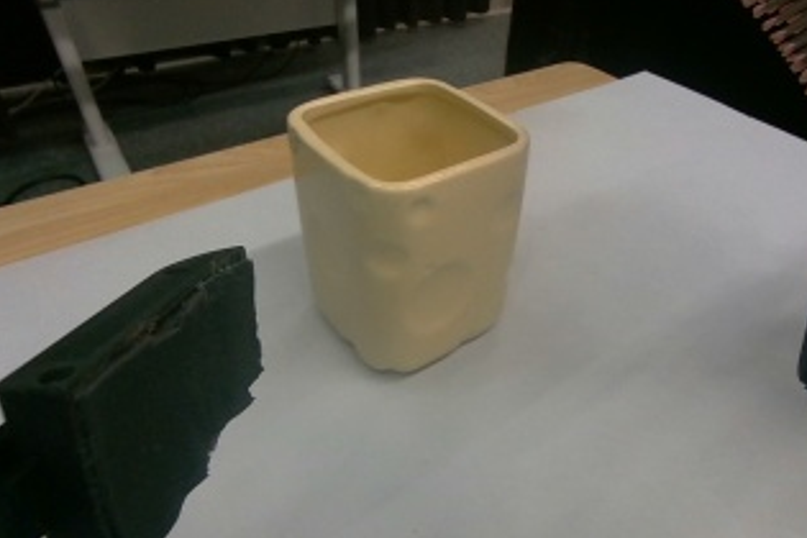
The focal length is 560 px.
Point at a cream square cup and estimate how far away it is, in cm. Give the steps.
Pixel: (411, 154)
Edges: (401, 80), (436, 360)
Apparent size = √((436 − 401)² + (360 − 80)²) = 282 px
True size ≈ 13.5 cm
Distance = focal length × true size / apparent size = 560 × 13.5 / 282 = 26.8 cm
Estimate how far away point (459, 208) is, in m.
0.218
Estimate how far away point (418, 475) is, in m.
0.232
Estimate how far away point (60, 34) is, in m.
1.304
